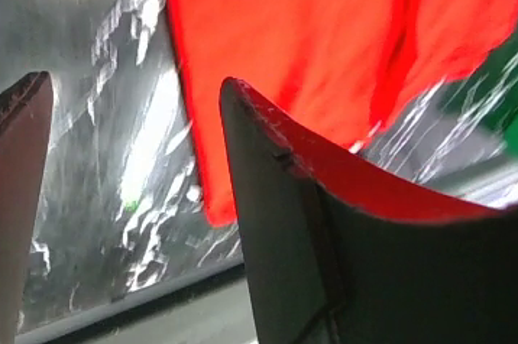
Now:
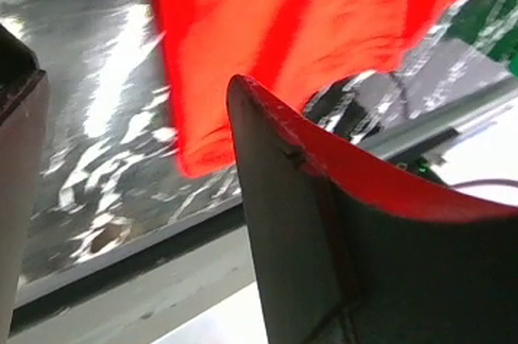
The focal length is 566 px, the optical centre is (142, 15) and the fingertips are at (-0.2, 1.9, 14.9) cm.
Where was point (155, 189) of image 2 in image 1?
[187, 235]
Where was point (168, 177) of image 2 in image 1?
[198, 226]
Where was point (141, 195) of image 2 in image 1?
[176, 241]
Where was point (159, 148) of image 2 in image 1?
[191, 205]
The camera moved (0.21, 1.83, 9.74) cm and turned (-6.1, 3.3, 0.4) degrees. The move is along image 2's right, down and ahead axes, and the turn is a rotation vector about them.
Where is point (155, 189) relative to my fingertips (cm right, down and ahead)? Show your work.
Match in image 1: (187, 235)
Lens distortion: small, but the parallax is too slight for a reliable depth
Depth ≈ 24.1 cm
Right of the camera = (x − centre x) × depth ÷ focal length = (155 − 142) × 24.1 ÷ 566 = 0.6 cm
Down from the camera = (y − centre y) × depth ÷ focal length = (189 − 15) × 24.1 ÷ 566 = 7.4 cm
Offset = (right, down, depth) − fingertips = (0.6, 7.4, 24.1) − (-0.2, 1.9, 14.9) = (0.8, 5.5, 9.2) cm
If I closed now, would that point be between the fingertips? no
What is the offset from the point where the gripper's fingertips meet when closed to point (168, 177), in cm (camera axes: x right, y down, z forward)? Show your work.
Match in image 1: (198, 226)
Lens distortion: small, but the parallax is too slight for a reliable depth
Depth ≈ 24.1 cm
Right of the camera = (x − centre x) × depth ÷ focal length = (168 − 142) × 24.1 ÷ 566 = 1.1 cm
Down from the camera = (y − centre y) × depth ÷ focal length = (177 − 15) × 24.1 ÷ 566 = 6.9 cm
Offset = (right, down, depth) − fingertips = (1.1, 6.9, 24.1) − (-0.2, 1.9, 14.9) = (1.3, 5.0, 9.2) cm
If I closed now, would that point be between the fingertips? no
